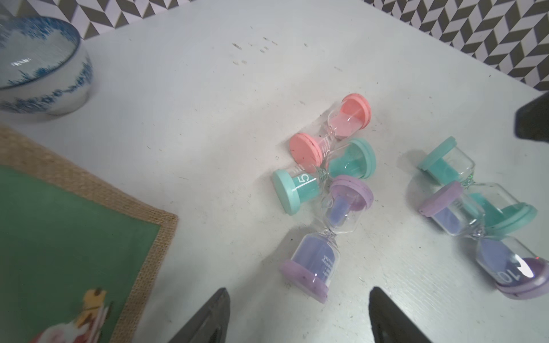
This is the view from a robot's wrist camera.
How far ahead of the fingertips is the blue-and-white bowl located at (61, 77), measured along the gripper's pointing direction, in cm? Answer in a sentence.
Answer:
Along the gripper's pointing direction, the blue-and-white bowl located at (61, 77) lies ahead of the fingertips by 18.6 centimetres.
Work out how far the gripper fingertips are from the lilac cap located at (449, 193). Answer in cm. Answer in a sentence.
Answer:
The lilac cap located at (449, 193) sits 18.6 centimetres from the gripper's fingertips.
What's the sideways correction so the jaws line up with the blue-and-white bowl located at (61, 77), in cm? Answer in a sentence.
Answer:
The arm's lateral step to align the jaws with the blue-and-white bowl located at (61, 77) is 26.0 centimetres left.
